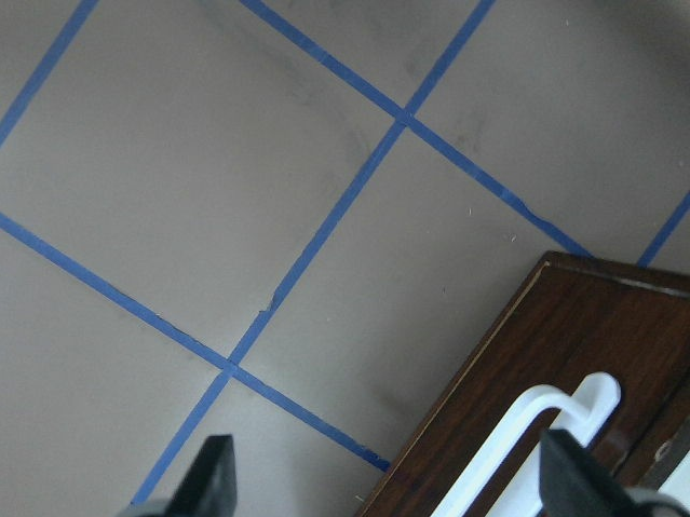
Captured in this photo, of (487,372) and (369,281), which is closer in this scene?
(487,372)

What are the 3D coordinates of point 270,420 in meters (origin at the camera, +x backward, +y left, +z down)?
(-0.414, 0.062, 0.134)

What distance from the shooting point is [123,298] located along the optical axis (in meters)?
0.39

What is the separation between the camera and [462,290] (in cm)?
41.5

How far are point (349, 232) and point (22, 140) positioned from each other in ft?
0.84

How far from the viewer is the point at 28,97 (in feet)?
1.22

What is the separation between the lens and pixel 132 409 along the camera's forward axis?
0.40 meters

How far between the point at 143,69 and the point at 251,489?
34.7 cm

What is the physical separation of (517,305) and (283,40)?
0.28 meters

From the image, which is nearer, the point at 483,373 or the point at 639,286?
the point at 639,286

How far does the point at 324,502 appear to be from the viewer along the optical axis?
16.79 inches

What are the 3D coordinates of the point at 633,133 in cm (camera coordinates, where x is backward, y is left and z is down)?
(-41.2, -24.1, -10.5)

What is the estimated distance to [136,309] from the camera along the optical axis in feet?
1.30

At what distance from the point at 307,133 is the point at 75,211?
18.7cm

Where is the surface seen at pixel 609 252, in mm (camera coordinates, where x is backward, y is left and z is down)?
(-422, -226, -6)

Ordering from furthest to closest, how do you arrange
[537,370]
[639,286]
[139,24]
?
[139,24] → [537,370] → [639,286]

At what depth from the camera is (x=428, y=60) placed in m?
0.39

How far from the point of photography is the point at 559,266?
38.4 centimetres

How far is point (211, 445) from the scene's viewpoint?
13.6 cm

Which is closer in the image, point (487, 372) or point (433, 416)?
point (487, 372)

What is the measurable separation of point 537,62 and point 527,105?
0.04 metres

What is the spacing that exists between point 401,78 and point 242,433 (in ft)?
1.03

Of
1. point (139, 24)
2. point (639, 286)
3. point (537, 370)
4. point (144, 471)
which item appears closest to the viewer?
point (639, 286)
